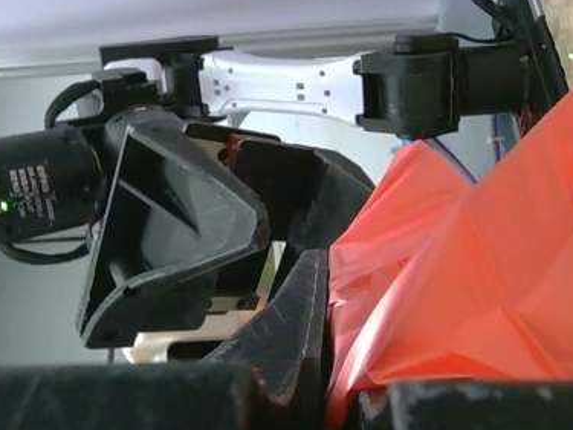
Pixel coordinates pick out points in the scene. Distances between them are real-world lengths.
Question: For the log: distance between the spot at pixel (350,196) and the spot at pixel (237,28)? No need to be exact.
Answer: 69 centimeters

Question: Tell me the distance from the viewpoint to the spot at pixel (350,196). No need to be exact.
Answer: 26 centimeters

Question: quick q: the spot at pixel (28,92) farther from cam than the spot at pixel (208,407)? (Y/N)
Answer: Y

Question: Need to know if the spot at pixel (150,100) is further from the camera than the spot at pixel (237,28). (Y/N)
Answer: N

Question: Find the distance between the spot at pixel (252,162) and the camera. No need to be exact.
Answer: 28 centimeters

